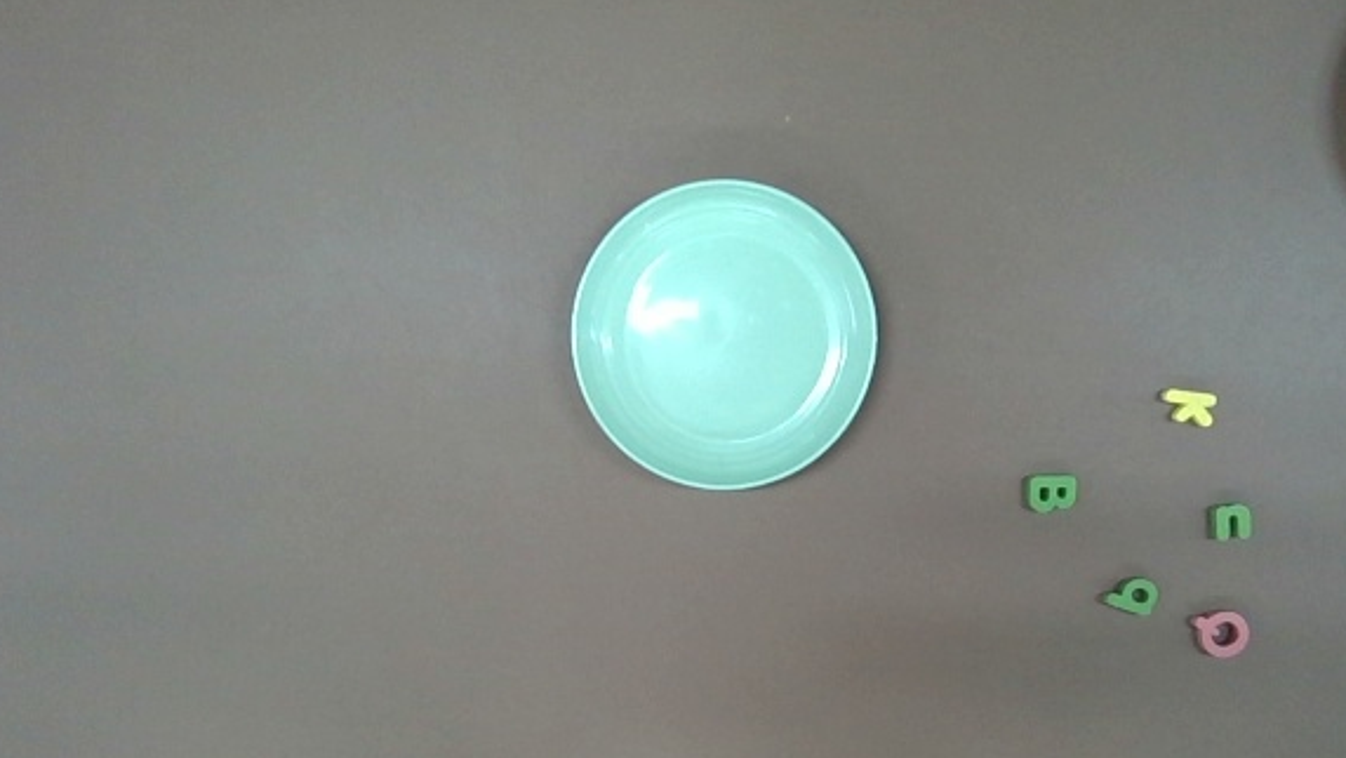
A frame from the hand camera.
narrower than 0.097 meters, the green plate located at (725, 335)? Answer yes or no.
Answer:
no
